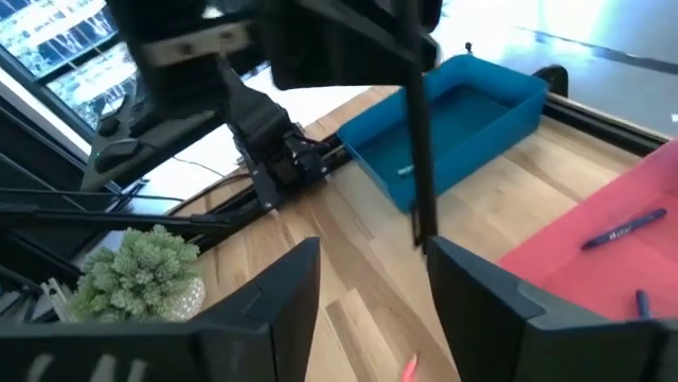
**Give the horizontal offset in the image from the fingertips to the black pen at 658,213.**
Right by 305 mm

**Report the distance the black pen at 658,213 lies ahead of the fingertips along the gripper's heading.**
219 mm

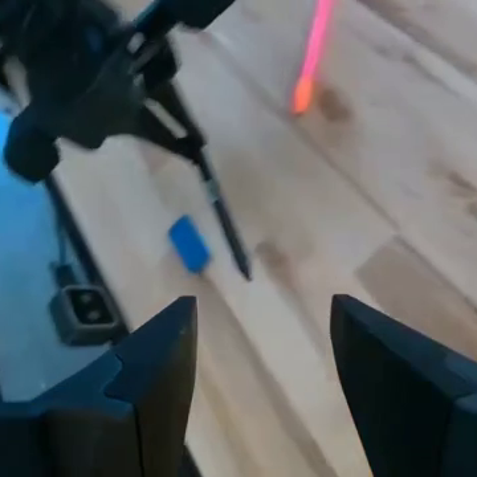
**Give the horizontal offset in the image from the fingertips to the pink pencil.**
Right by 45 mm

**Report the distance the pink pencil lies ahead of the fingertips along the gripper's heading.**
240 mm

